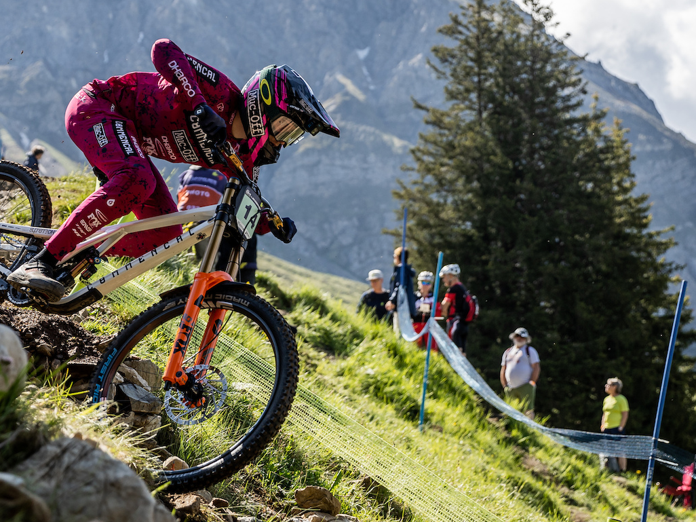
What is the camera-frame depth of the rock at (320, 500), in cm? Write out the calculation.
Edges: (294, 494), (340, 503)
Physical span across the view ≈ 28.2 cm
Span in the image = √((340 − 294)² + (503 − 494)²) = 47 px
Focal length ≈ 730 px
Depth = focal length × physical span ÷ span in the image = 730 × 28.2 ÷ 47 = 438.0 cm
